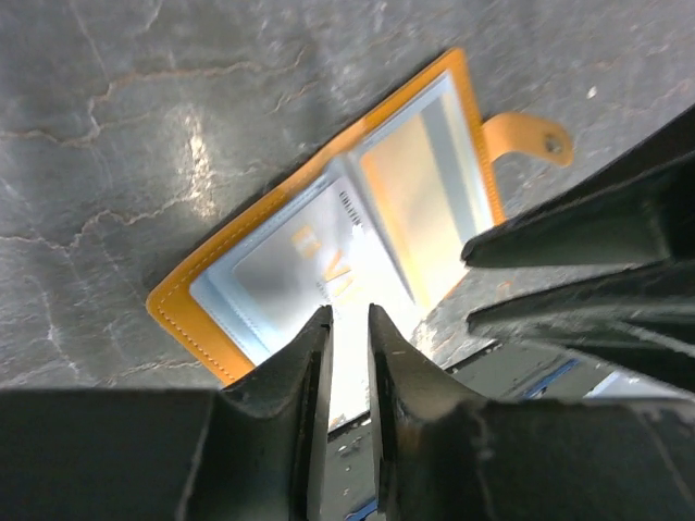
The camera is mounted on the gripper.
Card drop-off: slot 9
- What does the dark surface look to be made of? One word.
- Stone
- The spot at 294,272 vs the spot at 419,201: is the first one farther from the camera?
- nope
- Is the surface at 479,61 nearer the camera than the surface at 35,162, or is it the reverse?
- the surface at 35,162
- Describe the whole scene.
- An open card holder with orange-tan edges and clear sleeves lies on a dark grey surface with pale veins. Black gripper fingers reach in from the bottom and right, near a whitish card. Some grey and blue items are partly visible at the lower right.
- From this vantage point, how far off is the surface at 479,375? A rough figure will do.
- about 0.27 m
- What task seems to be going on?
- The gripper seems to be handling a white card at an open card holder.
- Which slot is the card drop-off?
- Slot 9
